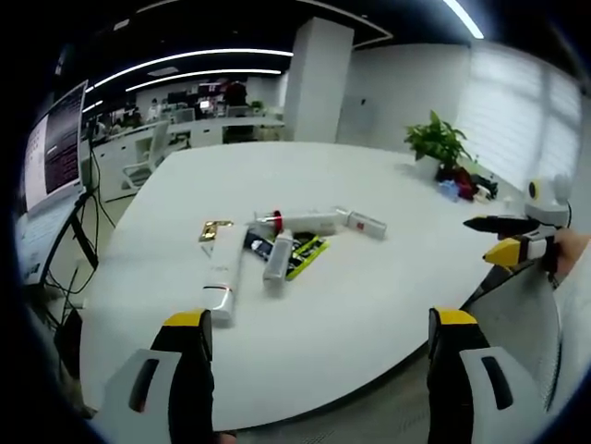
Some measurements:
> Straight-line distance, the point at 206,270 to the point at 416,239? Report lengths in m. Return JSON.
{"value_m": 0.442}
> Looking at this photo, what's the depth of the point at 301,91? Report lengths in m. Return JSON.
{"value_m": 2.205}
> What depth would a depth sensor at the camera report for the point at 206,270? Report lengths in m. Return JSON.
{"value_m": 0.271}
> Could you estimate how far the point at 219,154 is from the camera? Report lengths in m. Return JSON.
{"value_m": 0.789}
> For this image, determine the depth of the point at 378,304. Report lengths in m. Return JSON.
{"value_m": 0.265}
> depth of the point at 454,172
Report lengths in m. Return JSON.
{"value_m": 0.831}
